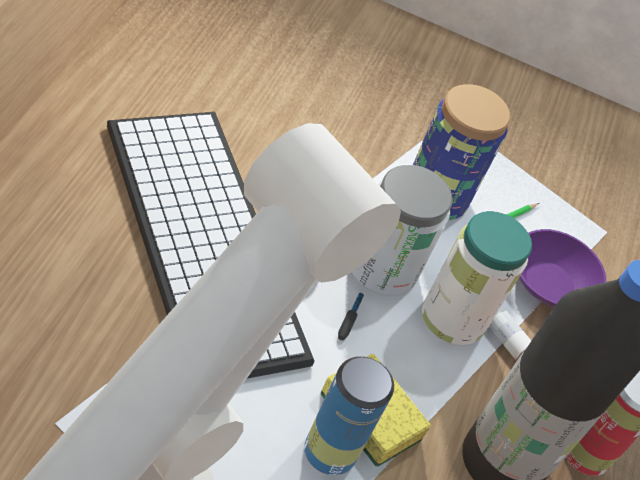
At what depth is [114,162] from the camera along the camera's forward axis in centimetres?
120.1

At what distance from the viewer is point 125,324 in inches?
42.08

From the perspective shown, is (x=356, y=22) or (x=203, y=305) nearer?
(x=203, y=305)

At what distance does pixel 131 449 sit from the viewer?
67.9cm

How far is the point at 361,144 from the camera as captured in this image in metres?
1.31

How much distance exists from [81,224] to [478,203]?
47.6 cm

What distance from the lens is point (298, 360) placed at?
107.2 centimetres

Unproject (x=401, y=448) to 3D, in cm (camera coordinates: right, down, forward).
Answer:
(7.9, 20.3, 103.5)

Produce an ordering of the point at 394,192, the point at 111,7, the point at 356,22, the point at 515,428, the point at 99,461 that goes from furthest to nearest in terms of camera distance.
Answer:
the point at 356,22 → the point at 111,7 → the point at 394,192 → the point at 515,428 → the point at 99,461

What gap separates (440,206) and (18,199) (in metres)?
0.45

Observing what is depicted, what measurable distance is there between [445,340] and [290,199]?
48.3cm

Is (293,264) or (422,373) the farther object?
(422,373)

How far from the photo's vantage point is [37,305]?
1059 mm

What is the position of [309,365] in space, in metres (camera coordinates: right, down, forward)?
(-0.011, 0.128, 1.082)

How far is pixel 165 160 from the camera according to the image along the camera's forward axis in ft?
3.93

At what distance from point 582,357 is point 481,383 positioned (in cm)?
26.5

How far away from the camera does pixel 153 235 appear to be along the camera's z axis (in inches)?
44.46
